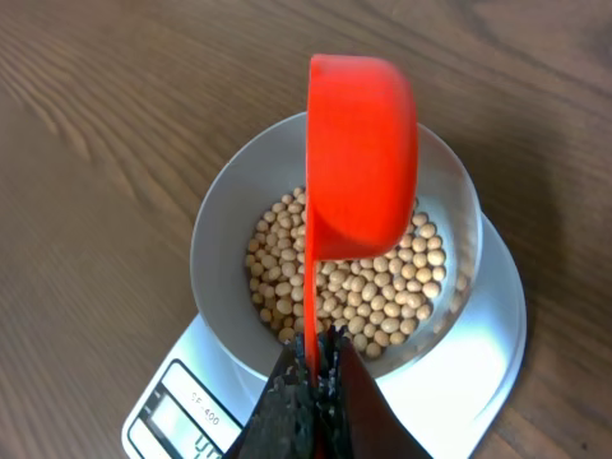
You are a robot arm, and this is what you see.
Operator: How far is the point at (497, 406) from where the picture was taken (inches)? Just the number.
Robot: 7.0
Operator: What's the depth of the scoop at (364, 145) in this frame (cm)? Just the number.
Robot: 9.7
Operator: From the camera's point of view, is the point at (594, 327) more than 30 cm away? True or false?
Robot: False.
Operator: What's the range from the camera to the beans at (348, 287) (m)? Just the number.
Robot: 0.191
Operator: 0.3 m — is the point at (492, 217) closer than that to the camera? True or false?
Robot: True.
